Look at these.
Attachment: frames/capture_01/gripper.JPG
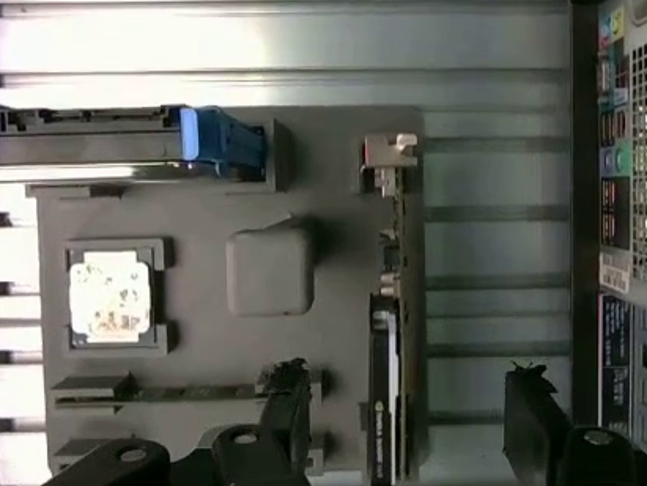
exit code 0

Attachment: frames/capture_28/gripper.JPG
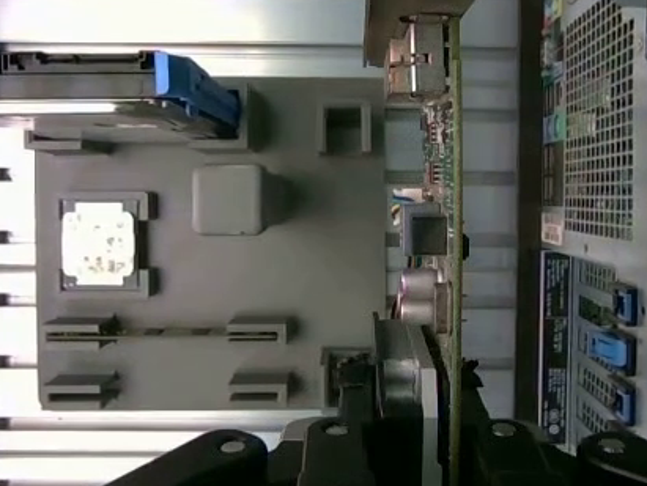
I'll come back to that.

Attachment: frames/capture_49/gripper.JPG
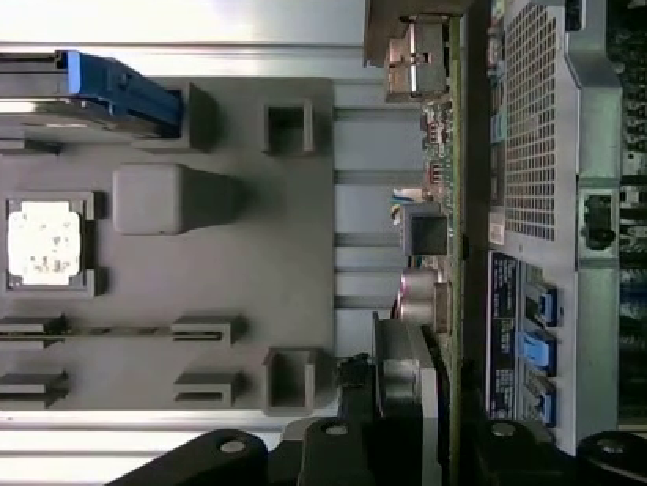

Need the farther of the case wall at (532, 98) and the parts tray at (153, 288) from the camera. parts tray
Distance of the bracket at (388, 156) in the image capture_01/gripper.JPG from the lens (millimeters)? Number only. 227
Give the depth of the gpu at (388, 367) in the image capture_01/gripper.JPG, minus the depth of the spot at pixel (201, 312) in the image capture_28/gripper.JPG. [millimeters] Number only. -118
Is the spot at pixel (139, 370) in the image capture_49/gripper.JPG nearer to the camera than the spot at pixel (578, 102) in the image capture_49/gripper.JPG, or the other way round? spot at pixel (578, 102) in the image capture_49/gripper.JPG
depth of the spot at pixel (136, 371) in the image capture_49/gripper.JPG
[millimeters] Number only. 404
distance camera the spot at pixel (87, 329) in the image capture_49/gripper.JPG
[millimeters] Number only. 397
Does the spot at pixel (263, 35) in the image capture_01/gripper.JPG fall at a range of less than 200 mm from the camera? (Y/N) N.
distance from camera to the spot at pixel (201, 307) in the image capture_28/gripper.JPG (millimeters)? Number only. 399
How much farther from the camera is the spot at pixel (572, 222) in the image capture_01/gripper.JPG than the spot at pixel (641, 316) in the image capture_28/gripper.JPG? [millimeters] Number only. 95
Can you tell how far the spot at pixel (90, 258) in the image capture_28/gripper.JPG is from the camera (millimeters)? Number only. 384
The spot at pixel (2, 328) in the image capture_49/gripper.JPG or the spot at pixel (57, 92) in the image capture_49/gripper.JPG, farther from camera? spot at pixel (2, 328) in the image capture_49/gripper.JPG
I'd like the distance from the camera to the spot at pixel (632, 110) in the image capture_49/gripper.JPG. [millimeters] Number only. 357
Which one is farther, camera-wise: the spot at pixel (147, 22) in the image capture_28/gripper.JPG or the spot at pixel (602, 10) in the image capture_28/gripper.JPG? spot at pixel (147, 22) in the image capture_28/gripper.JPG
